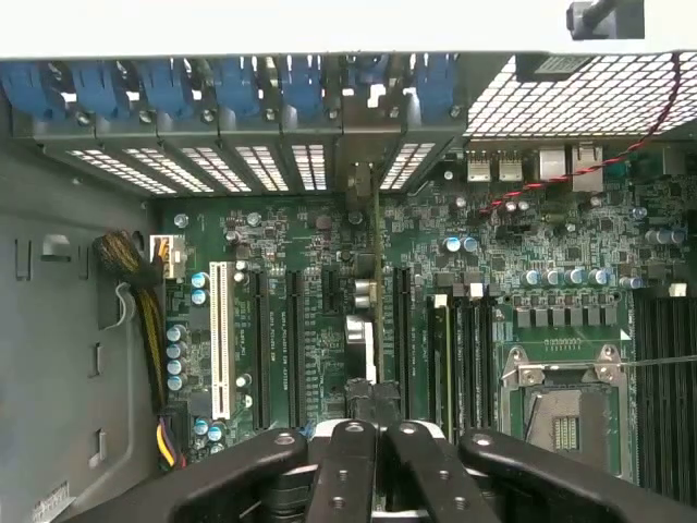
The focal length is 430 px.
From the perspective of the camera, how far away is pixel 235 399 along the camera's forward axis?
24.2cm

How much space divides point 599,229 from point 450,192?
0.305 feet

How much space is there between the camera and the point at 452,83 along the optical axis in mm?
130

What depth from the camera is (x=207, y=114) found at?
13.9 cm

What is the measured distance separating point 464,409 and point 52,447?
19.9 centimetres

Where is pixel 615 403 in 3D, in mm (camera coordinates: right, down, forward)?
(159, 81, 251)

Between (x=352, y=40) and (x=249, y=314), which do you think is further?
(x=249, y=314)

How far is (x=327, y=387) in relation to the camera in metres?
0.25

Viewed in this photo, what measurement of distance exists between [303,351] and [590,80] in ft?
0.61

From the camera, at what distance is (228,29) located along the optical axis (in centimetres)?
9.9

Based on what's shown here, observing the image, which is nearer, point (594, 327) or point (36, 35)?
point (36, 35)

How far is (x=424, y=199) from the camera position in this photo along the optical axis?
0.826 ft

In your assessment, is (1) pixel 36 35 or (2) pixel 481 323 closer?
(1) pixel 36 35

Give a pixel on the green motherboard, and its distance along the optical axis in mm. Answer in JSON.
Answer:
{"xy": [546, 294], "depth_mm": 252}

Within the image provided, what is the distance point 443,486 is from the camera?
8.2 centimetres

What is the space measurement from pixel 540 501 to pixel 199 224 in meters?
0.21

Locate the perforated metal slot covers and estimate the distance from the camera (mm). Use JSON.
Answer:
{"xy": [260, 165], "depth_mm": 181}

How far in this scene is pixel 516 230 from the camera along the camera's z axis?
0.25 m

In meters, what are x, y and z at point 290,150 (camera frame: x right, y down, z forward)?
(-0.022, -0.044, 0.162)

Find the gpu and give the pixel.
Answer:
(377, 283)
